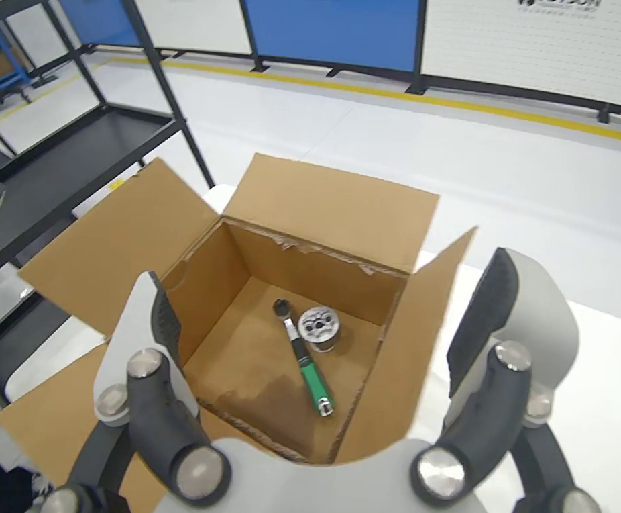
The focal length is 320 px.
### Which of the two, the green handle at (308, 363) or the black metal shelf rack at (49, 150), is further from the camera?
black metal shelf rack

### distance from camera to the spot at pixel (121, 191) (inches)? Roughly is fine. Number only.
17

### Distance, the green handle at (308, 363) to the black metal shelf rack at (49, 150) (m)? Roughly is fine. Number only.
0.88

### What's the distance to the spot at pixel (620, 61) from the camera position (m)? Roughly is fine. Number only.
1.49

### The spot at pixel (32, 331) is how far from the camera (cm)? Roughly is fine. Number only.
93

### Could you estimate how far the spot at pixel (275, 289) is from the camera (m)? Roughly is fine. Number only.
0.59

